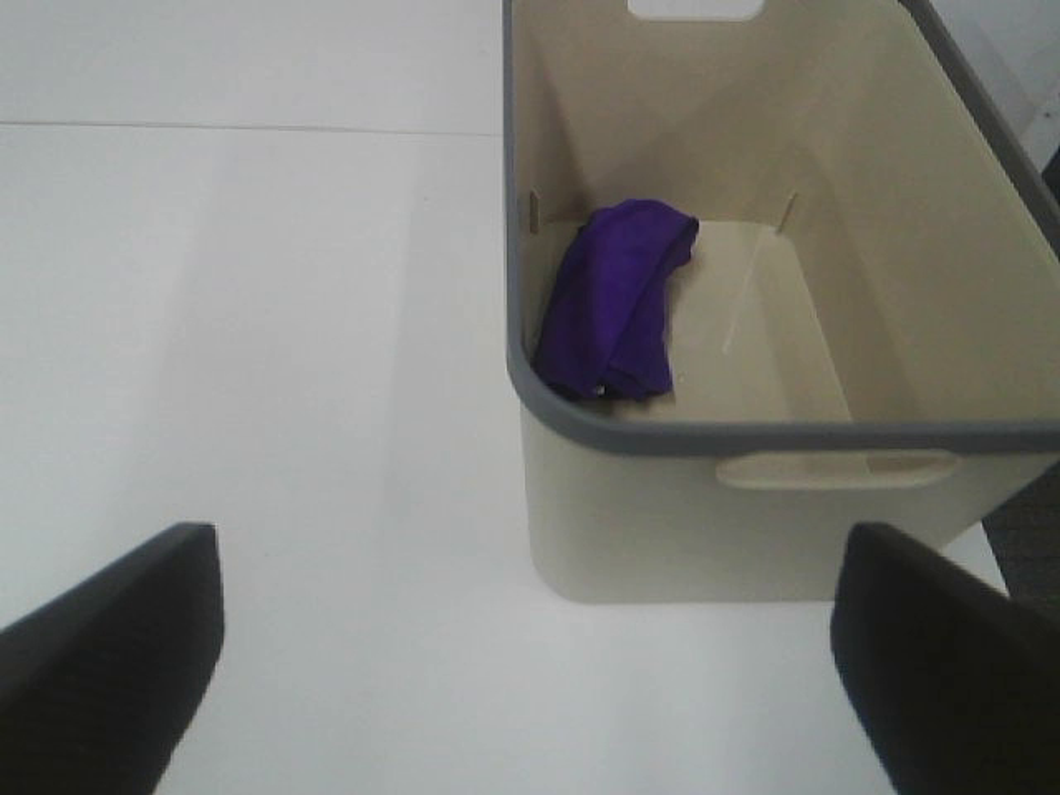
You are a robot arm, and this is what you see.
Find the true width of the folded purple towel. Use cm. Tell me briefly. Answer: roughly 8.1 centimetres
